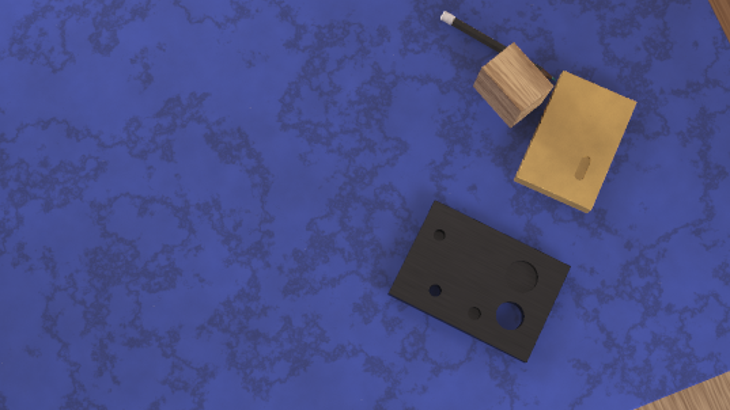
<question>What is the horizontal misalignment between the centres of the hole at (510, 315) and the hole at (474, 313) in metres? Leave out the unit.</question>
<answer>0.03</answer>
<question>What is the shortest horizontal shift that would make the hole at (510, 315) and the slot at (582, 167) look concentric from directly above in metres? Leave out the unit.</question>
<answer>0.16</answer>
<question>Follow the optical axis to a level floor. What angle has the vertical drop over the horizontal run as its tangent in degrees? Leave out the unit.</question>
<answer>77</answer>
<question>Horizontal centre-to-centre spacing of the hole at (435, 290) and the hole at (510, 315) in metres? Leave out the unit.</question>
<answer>0.07</answer>
